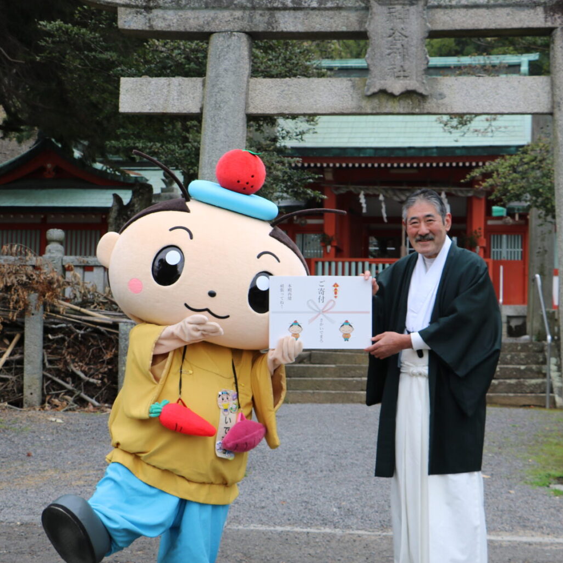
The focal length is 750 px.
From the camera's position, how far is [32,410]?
28.4ft

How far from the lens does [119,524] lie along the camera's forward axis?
319cm

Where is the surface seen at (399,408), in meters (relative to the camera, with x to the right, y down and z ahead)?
(0.57, 0.61, 3.61)

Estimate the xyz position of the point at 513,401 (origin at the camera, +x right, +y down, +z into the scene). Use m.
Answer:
(3.45, 1.78, 11.19)

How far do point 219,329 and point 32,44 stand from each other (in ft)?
36.6

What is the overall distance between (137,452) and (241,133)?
3386mm

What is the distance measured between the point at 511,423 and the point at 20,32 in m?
10.2

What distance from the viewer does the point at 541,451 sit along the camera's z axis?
7.68 m

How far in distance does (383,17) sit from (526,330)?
391 inches

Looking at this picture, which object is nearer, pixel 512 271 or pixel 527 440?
pixel 527 440

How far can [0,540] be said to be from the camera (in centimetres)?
446

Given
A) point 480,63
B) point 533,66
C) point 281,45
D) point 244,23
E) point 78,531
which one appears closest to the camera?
point 78,531

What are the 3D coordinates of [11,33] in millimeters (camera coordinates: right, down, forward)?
(-4604, -4227, 12947)

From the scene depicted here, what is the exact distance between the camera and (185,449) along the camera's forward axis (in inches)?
133

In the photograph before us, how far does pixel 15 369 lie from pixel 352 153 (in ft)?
25.4

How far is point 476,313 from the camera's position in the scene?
137 inches

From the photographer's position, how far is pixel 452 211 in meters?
16.9

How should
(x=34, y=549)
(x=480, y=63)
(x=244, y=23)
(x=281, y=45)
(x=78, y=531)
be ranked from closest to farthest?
1. (x=78, y=531)
2. (x=34, y=549)
3. (x=244, y=23)
4. (x=281, y=45)
5. (x=480, y=63)

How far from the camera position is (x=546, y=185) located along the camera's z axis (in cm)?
1193

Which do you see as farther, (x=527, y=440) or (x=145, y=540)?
(x=527, y=440)

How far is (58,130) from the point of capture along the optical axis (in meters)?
13.2

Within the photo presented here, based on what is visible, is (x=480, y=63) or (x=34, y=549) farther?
(x=480, y=63)

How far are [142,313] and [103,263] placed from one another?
45 centimetres
